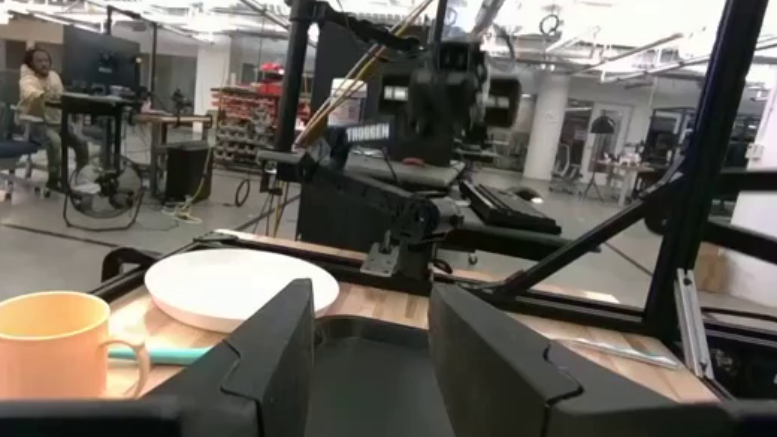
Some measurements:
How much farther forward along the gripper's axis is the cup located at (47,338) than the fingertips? 19 cm
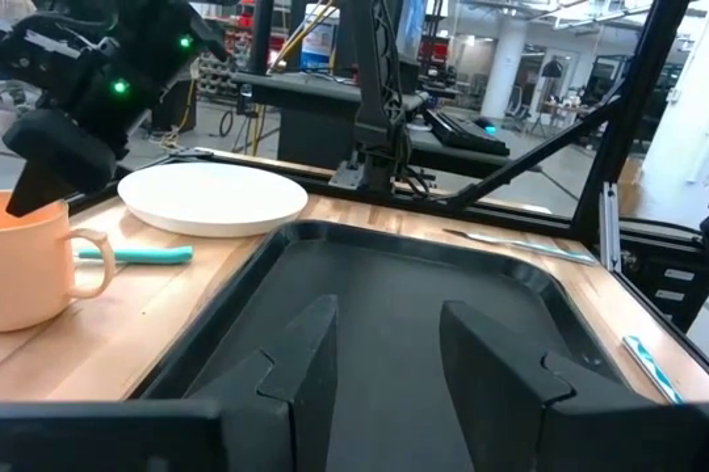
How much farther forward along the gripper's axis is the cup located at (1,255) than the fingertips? 18 cm
